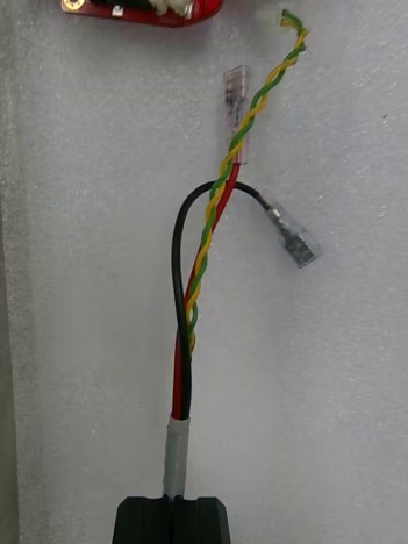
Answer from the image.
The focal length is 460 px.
The point at x=309, y=9 vs the point at x=320, y=517, which is nearer the lens?
a. the point at x=309, y=9 b. the point at x=320, y=517
Answer:
a
please estimate depth for the point at x=388, y=516
a. 9cm b. 14cm c. 22cm d. 6cm
Answer:
b
At what distance from the camera does the point at x=99, y=531 appear?
a. 4cm b. 29cm c. 7cm d. 14cm
Answer:
d
